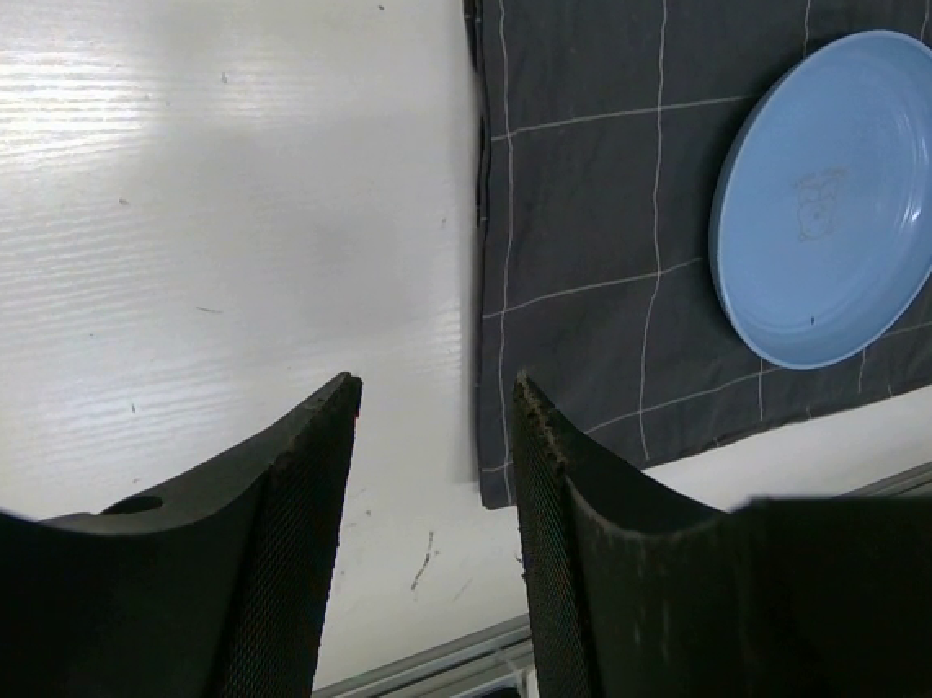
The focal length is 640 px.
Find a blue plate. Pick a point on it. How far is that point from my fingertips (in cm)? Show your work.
Where the fingertips would meet: at (429, 384), depth: about 14.9 cm
Blue plate: at (838, 191), depth: about 39.9 cm
Ahead = object depth - fingertip depth = 39.9 - 14.9 = 25.0 cm
Right of the fingertips: about 24.6 cm
Down from the fingertips: about -9.3 cm
Straight-line distance = sqrt(ahead^2 + right^2 + down^2) = sqrt(25.0^2 + 24.6^2 + (-9.3)^2) = 36.3 cm
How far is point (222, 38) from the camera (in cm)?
25.2
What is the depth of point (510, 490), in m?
0.363
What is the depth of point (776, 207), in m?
0.384
